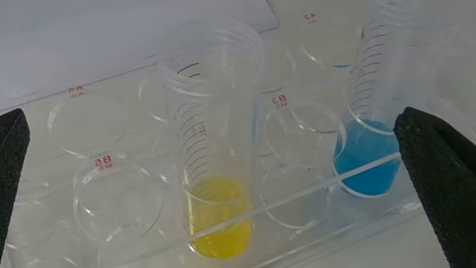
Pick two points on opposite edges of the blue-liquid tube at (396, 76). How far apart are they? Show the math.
True span ≈ 2.8 cm
Endpoints: (355, 63), (432, 87)
Span in pixels = sqrt((432 - 355)^2 + (87 - 63)^2) = 81 px
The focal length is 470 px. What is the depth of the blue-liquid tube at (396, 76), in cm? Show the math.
Distance = focal length * true span / span in pixels = 470 * 2.8 / 81 = 16.2 cm
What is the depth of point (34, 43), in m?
0.30
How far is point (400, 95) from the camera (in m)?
0.17
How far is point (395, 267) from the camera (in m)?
0.22
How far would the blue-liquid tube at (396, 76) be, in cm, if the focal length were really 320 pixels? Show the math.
Distance = focal length * true span / span in pixels = 320 * 2.8 / 81 = 11.1 cm
